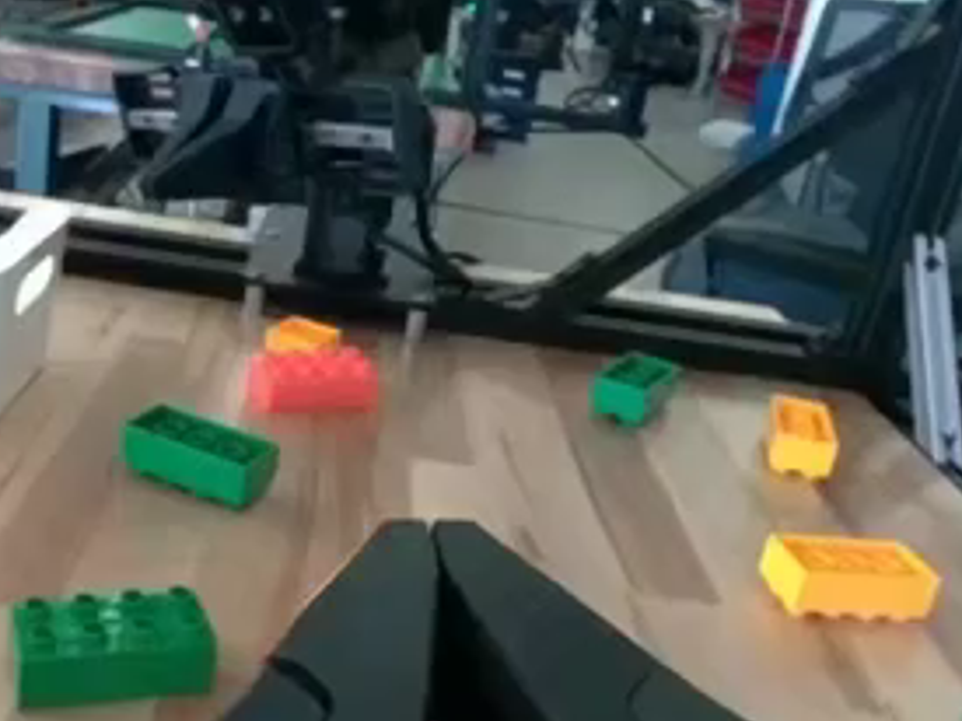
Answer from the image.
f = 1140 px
Operator: Which one is closer to the lens, the green brick at (113, 649) or the orange block at (862, 579), in this image?
Robot: The green brick.
Operator: gripper aperture needed for the green brick at (113, 649)? No need to be exact.
Robot: 3 centimetres.
Operator: What is the length of the green brick at (113, 649) at its widest or tallest, whichever is longer? No need to be exact.
Robot: 6 centimetres.
